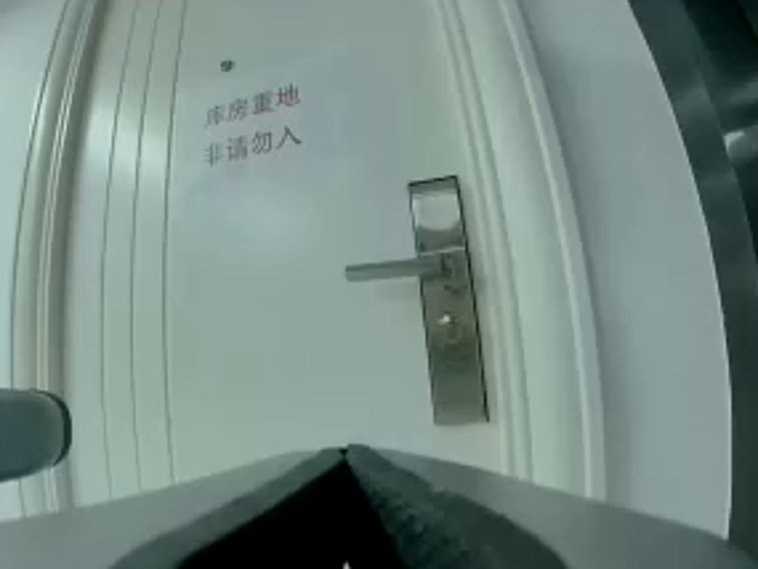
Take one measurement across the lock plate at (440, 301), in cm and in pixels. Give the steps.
Real size ≈ 33.0 cm
Edge pixels: (431, 179), (463, 424)
Size in pixels = √((463 − 431)² + (424 − 179)²) = 247 px
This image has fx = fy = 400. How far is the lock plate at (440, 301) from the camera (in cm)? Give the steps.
Depth = focal length × real size ÷ size in pixels = 400 × 33.0 ÷ 247 = 53.4 cm
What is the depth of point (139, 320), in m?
0.663
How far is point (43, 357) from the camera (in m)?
0.689
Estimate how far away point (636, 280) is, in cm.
42.1
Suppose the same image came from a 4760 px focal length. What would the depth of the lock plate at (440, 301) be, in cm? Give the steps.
Depth = focal length × real size ÷ size in pixels = 4760 × 33.0 ÷ 247 = 636.0 cm
